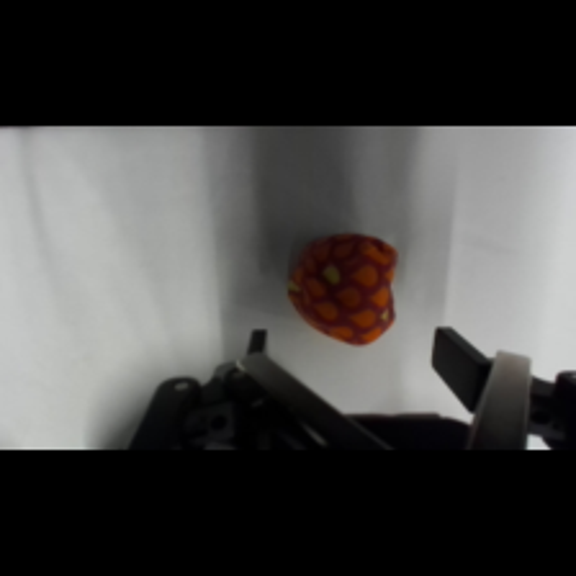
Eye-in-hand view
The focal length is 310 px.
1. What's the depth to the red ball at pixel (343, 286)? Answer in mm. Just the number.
161
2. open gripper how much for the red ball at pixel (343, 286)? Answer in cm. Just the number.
5.6
